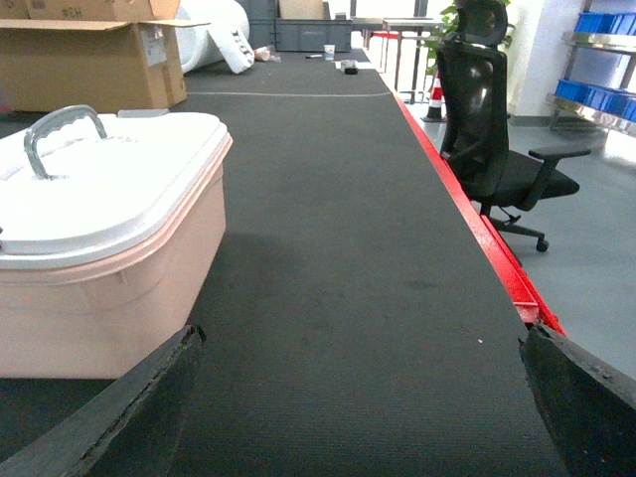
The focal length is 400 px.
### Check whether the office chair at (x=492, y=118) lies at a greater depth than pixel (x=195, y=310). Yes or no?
Yes

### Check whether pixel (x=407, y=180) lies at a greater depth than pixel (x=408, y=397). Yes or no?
Yes

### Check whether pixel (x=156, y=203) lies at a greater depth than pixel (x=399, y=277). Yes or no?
No

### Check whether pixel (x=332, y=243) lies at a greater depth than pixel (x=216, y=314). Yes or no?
Yes

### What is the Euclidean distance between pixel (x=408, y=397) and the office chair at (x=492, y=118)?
~142.1 cm

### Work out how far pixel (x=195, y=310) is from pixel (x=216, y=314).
~2.5 cm

